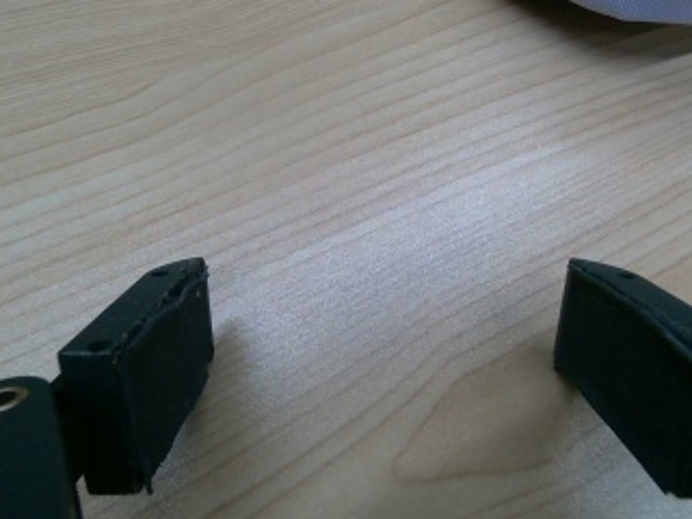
Estimate depth: pixel column 597, row 63.
1: 151 millimeters
2: 81 millimeters

1

Pixel column 630, row 288 and pixel column 533, row 280: which of them is farther from the lens?
1: pixel column 630, row 288
2: pixel column 533, row 280

2

Pixel column 597, row 63 from pixel column 533, row 280, distance?
1: 43 millimeters
2: 85 millimeters
3: 170 millimeters

2

How far is pixel column 548, row 94 beyond pixel column 414, row 386 as seen from the camera?
1: 23 millimeters
2: 12 millimeters
3: 82 millimeters
4: 43 millimeters

4

Need the farther of pixel column 500, row 87 and pixel column 11, row 355 from the camera.
1: pixel column 11, row 355
2: pixel column 500, row 87

2

Straight-line distance, pixel column 414, row 386 to pixel column 630, row 288?
1: 148 millimeters
2: 83 millimeters
3: 46 millimeters
4: 26 millimeters

3

